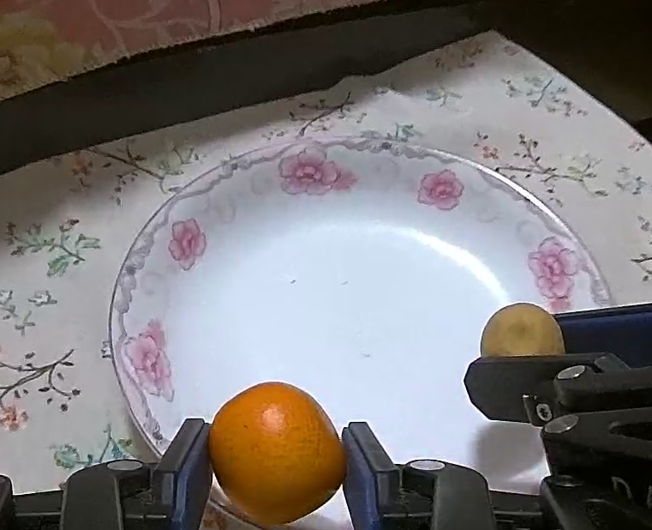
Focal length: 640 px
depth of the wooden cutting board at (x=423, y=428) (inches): Not found.
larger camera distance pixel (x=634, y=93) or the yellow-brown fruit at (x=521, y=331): pixel (x=634, y=93)
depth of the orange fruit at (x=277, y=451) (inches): 5.3
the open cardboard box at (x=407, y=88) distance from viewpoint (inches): Not visible.
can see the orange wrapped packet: No.
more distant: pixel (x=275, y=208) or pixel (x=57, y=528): pixel (x=275, y=208)
